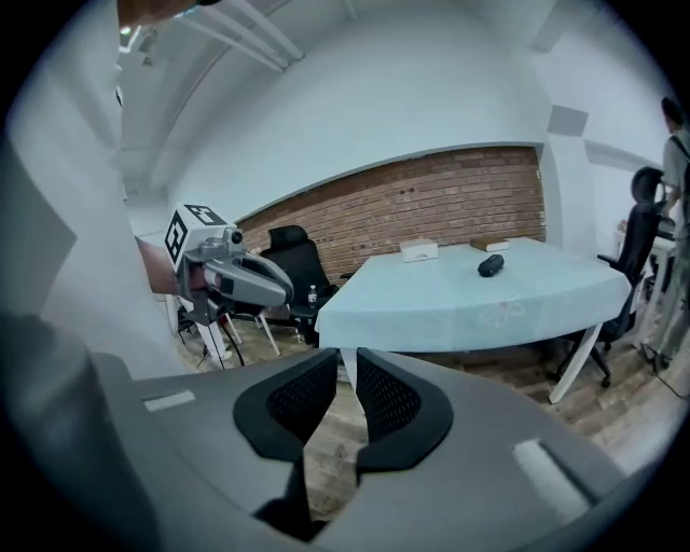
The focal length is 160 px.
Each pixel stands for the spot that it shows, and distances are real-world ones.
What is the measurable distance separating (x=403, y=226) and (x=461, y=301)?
0.911 metres

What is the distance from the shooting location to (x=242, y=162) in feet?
4.809

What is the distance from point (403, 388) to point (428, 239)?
4.230 ft

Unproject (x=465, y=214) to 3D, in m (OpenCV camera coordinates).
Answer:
(0.896, -0.421, 1.042)

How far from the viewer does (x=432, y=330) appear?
0.450 m

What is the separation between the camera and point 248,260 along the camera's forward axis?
0.224 m

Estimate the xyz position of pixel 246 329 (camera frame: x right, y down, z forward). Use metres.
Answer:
(-1.266, 0.757, 1.819)

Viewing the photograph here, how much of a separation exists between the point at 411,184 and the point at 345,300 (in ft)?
3.447

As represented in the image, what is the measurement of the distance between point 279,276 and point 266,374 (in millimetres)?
154

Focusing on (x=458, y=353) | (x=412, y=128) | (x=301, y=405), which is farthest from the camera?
(x=412, y=128)

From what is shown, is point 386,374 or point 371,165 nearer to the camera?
point 386,374

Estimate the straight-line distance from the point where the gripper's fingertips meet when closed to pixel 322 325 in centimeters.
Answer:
49.4

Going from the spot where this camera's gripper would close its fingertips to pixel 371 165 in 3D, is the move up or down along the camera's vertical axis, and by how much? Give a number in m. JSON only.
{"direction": "up", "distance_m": 0.832}

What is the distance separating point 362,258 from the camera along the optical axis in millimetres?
1409

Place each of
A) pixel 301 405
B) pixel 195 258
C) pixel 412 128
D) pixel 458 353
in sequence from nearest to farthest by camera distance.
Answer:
pixel 301 405
pixel 195 258
pixel 458 353
pixel 412 128

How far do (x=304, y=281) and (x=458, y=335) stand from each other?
0.997 m

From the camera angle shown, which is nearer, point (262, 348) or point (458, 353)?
point (458, 353)

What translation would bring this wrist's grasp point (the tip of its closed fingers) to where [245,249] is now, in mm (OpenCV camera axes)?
(-153, -85, 128)

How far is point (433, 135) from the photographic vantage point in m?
0.878

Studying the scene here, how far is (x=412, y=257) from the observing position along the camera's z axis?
924 millimetres

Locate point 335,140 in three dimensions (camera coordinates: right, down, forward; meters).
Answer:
(-0.084, -1.038, 1.116)

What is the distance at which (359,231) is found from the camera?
136.4 centimetres

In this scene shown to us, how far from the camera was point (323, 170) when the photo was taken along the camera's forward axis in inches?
47.90

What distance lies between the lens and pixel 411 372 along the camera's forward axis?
0.071 meters

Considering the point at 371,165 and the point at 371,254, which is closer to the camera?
the point at 371,165

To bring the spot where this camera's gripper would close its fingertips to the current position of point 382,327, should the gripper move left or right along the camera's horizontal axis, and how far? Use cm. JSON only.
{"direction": "right", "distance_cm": 12.2}

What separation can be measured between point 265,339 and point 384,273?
1447 millimetres
